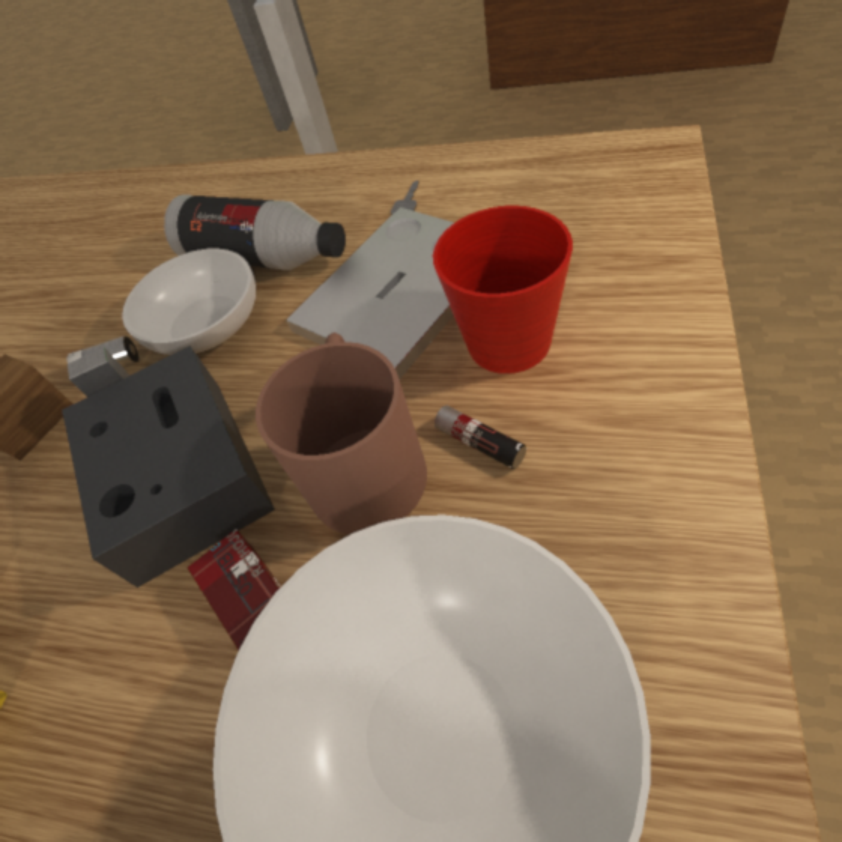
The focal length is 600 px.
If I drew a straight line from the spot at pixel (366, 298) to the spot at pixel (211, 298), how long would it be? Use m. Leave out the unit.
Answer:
0.157
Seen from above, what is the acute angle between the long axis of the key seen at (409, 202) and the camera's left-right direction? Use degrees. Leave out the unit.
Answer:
72
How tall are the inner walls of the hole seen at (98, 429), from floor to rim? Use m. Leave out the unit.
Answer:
0.006
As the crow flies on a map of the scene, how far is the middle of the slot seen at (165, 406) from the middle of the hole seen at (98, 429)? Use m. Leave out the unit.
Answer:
0.049
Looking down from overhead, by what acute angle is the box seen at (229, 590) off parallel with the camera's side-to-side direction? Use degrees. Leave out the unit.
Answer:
50
